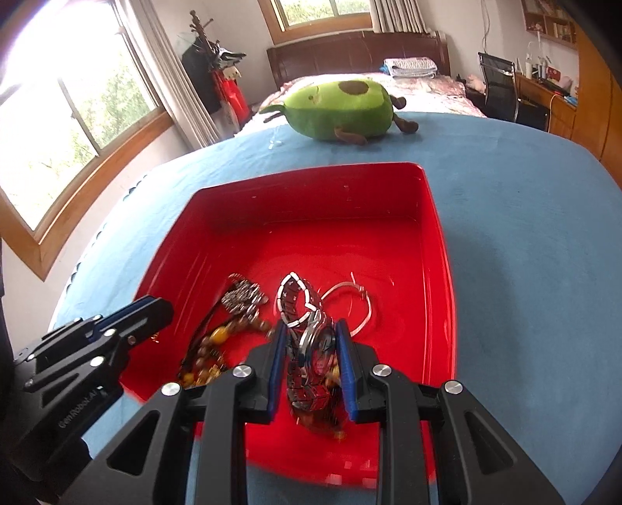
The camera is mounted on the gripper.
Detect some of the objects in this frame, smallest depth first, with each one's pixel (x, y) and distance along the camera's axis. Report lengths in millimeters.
- silver metal jewelry: [318, 320]; 108 mm
- silver metal jewelry: [244, 297]; 219 mm
- red plastic bin: [379, 223]; 238 mm
- green plush toy: [356, 111]; 300 mm

